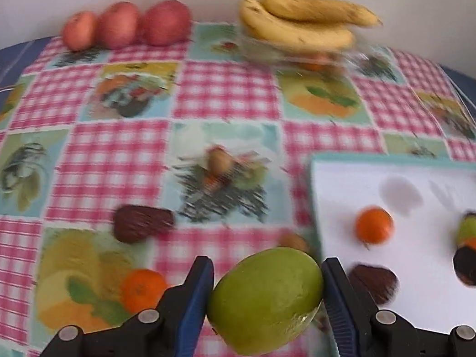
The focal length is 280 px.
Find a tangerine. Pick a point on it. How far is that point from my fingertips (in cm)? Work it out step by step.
Where the fingertips would meet: pixel (263, 262), depth ≈ 13.1 cm
Tangerine: pixel (374, 223), depth ≈ 22.7 cm
Ahead = object depth - fingertip depth = 22.7 - 13.1 = 9.6 cm
Right of the fingertips ≈ 9.5 cm
Down from the fingertips ≈ -0.5 cm
Straight-line distance = √(ahead² + right² + down²) = √(9.6² + 9.5² + (-0.5)²) = 13.5 cm
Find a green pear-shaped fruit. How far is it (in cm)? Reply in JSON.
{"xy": [267, 299], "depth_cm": 8.9}
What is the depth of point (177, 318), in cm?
7.2
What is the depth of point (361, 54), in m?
0.32
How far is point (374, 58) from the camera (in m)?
0.43
